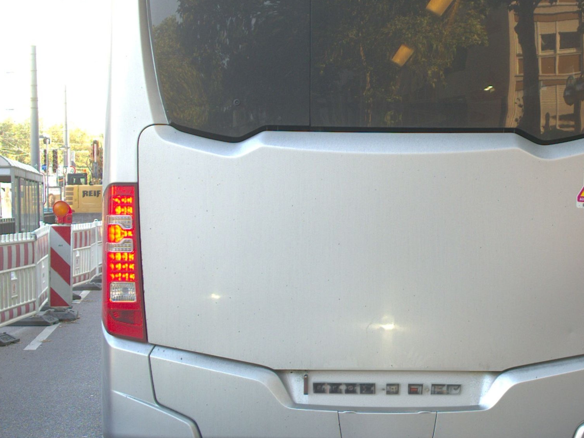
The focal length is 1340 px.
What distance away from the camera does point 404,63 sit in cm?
568

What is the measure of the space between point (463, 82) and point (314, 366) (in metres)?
1.35

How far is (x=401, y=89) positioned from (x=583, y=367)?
1.40 meters

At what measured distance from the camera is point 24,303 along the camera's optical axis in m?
14.9

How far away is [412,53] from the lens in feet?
18.7

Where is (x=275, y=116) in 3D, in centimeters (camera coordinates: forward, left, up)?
(570, 7, 43)

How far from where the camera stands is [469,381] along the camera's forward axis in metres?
5.73

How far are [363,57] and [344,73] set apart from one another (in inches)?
4.8

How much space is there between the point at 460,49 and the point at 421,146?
1.44 ft

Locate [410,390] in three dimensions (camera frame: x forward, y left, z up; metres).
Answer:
(5.71, -0.51, -0.73)

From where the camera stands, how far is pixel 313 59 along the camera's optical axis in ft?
18.6

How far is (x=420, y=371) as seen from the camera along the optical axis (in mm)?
5741

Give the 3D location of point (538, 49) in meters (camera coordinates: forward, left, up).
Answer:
(5.67, -1.05, 0.72)

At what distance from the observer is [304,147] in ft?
18.7

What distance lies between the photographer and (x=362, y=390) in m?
5.71

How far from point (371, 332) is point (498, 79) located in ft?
3.93

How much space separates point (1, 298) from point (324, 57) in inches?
350

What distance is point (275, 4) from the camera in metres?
5.65
